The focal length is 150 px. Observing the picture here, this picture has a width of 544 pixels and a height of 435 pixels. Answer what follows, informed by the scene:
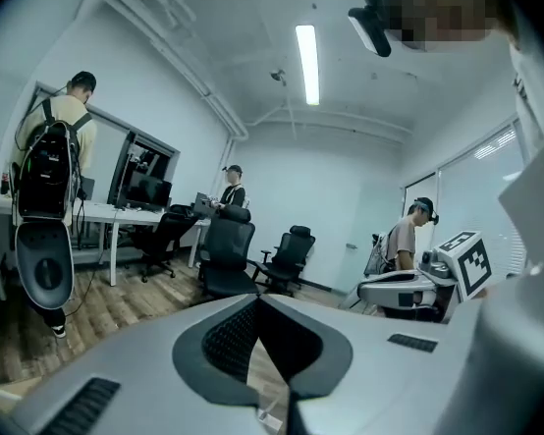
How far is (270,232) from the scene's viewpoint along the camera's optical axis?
123.09 inches

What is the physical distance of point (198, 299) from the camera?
1.441 meters

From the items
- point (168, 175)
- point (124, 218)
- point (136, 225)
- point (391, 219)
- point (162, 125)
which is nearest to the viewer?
point (124, 218)

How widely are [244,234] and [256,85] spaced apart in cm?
285.2

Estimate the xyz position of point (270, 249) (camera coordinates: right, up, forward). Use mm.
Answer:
(-29, -693, 3098)

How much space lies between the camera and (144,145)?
1620 mm

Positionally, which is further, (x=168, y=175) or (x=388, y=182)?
(x=388, y=182)

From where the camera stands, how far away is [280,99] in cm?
263.5

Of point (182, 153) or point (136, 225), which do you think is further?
point (182, 153)

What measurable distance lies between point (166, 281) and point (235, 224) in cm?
116.6

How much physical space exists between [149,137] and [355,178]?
368.3 cm

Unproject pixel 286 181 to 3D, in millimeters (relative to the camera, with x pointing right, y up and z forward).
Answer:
(310, 785, 3139)

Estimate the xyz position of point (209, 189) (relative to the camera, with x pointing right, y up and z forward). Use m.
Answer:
(-1.365, 0.636, 3.053)

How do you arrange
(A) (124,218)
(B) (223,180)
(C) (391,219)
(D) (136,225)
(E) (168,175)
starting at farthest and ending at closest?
(B) (223,180)
(C) (391,219)
(E) (168,175)
(D) (136,225)
(A) (124,218)

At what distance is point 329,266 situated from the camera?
2.781 metres

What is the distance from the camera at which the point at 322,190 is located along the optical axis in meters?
2.949

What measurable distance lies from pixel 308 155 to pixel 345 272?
2.545 m

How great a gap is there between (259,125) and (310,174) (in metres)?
1.853

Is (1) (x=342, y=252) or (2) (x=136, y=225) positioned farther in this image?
(1) (x=342, y=252)

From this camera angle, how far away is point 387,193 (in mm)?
2596

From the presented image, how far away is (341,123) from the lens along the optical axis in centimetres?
274.4

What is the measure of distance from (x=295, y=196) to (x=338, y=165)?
114.2 cm

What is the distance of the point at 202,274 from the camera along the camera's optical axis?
4.126 ft
